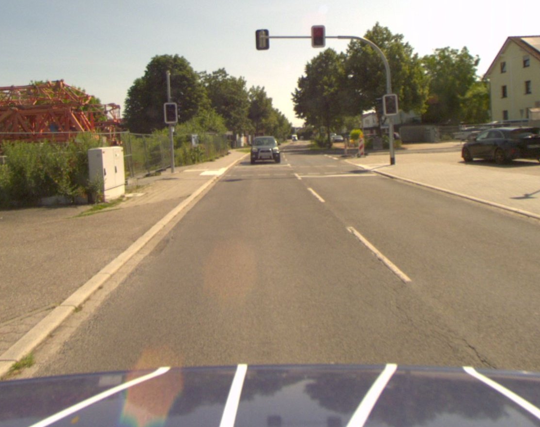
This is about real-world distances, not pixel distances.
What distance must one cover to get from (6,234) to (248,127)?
67.1 meters

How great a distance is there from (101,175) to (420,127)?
58988 millimetres

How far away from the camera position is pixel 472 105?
5741 cm

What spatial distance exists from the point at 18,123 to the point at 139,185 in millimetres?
4747

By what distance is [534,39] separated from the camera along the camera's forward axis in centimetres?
4695

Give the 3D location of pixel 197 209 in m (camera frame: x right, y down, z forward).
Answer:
(-1.80, -0.14, 10.80)

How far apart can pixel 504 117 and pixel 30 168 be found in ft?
174

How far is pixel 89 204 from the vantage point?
11.1 metres

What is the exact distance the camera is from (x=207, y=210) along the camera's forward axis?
10.7m

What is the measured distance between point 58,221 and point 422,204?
8349 millimetres

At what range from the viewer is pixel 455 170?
18109 millimetres

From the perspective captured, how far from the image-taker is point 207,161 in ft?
96.4

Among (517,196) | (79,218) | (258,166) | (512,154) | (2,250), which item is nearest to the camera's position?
(2,250)

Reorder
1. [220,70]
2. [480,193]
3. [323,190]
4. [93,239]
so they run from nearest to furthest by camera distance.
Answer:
[93,239] < [480,193] < [323,190] < [220,70]

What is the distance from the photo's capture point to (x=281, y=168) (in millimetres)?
23650

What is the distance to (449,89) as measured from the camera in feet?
194

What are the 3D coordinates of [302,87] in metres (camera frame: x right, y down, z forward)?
(3.77, -14.91, 50.97)

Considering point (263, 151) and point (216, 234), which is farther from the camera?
point (263, 151)

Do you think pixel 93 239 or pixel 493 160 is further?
pixel 493 160

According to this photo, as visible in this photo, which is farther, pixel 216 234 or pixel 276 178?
pixel 276 178

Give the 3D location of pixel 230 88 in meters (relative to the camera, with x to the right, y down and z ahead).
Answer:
(-6.87, -21.26, 72.45)

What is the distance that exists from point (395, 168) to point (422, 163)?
3611 mm

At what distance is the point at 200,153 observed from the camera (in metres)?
28.7
